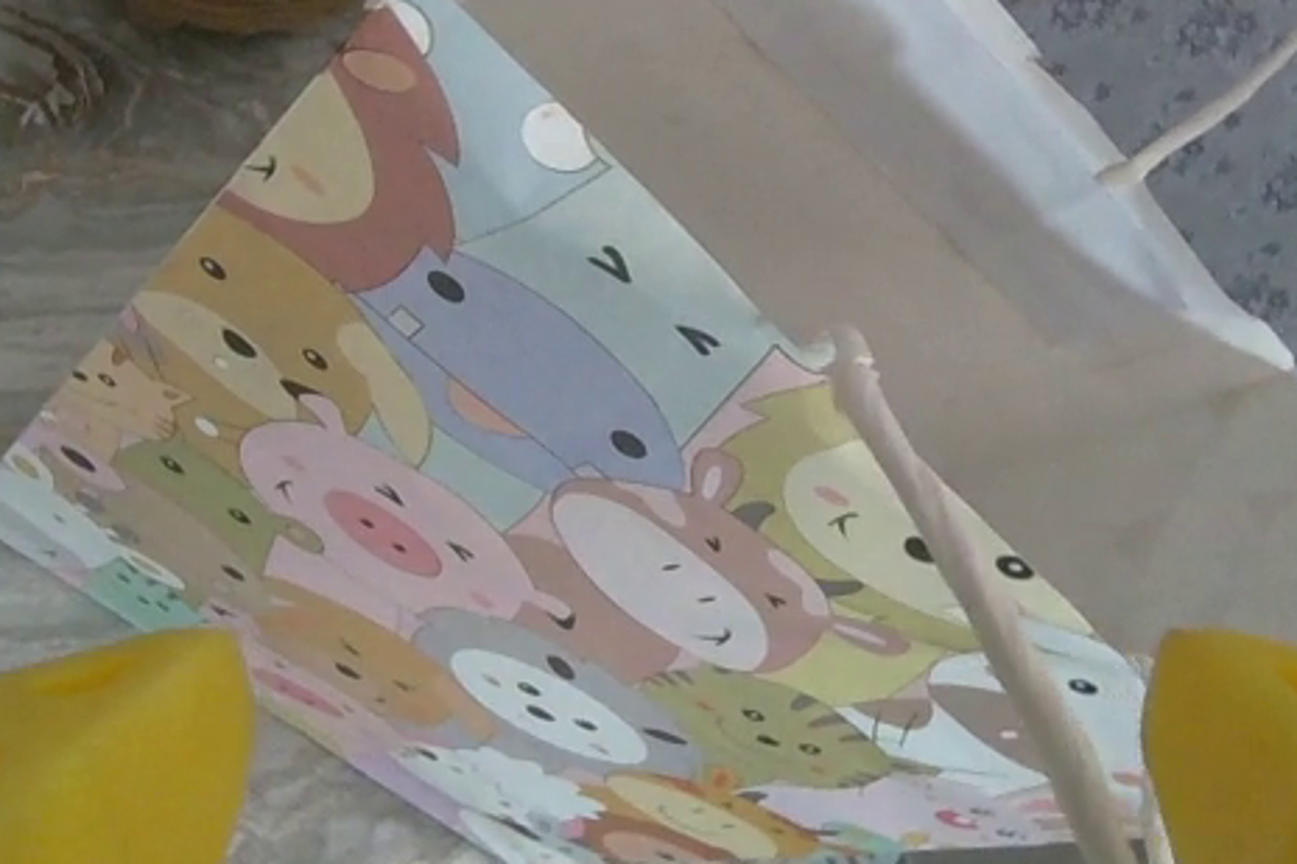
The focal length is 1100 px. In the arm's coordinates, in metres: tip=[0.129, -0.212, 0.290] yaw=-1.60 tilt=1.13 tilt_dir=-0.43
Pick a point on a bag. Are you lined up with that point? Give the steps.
Bag: pixel (448, 418)
Spot straight below the gripper: (9, 843)
Error right in the image ≈ 0.011 m
Error up in the image ≈ 0.054 m
Image right, in the arm's axes = (cos(yaw), sin(yaw)) = (cos(-1.60), sin(-1.60)) = (-0.029, -1.000)
Image up, in the arm's axes = (-sin(yaw), cos(yaw)) = (1.000, -0.029)
Move = error right × image right + error up × image up = 0.011 × (-0.029, -1.000) + 0.054 × (1.000, -0.029) = (0.054, -0.013) m
Goal = tip + move = (0.129, -0.212) + (0.054, -0.013) = (0.183, -0.225) m
Length of the move = √(0.054² + (-0.013)²) = 0.056 m
Lined up (within 0.02 m)? 0.056 ≥ 0.02, so no
